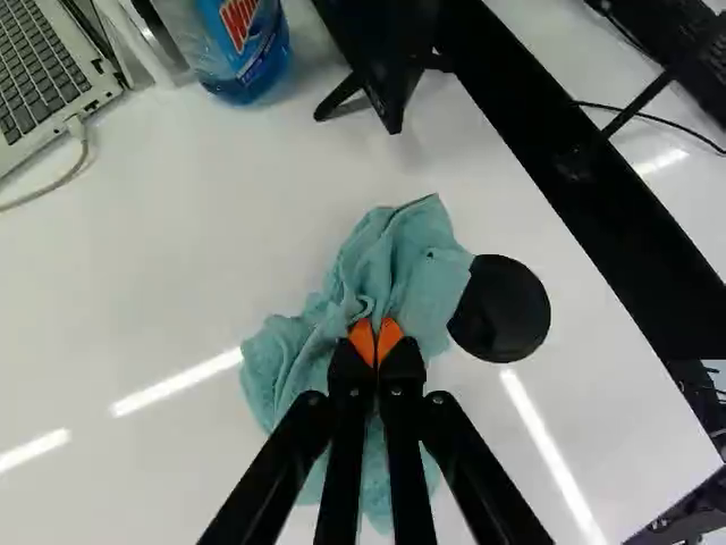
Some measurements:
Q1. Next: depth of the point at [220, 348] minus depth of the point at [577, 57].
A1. approximately -3 in

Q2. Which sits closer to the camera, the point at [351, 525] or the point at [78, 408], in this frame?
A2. the point at [351, 525]

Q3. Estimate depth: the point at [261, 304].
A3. approximately 9 in

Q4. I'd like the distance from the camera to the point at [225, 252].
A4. approximately 9 in

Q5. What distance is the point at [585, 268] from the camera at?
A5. approximately 9 in

